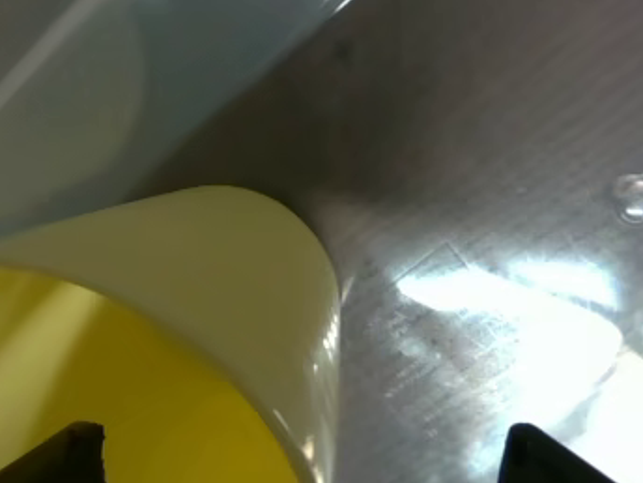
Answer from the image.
- How far into the scene is point (x=372, y=83), counting from the camera (metres)? No need to be exact. Tell me briefly.
- About 0.14 m from the camera.
- What's the depth of point (x=320, y=231) in this frame (metres)? No need to be exact. Tell me briefly.
- About 0.16 m from the camera.
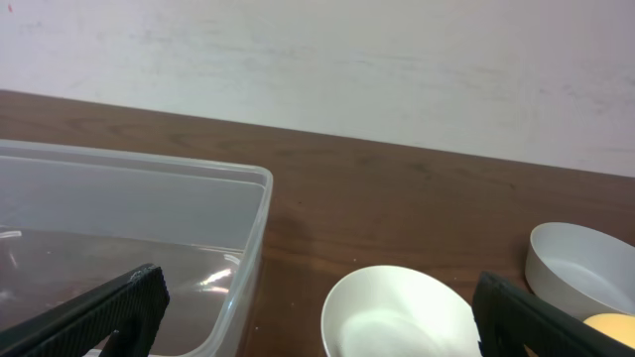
- How far into the scene is point (x=281, y=50), counting from the camera (metres)? No need to be exact. Tell me briefly.
- About 0.54 m from the camera.
- What's the depth of point (x=30, y=83) in this frame (metres)? No need to be exact. Tell me briefly.
- About 0.65 m from the camera.
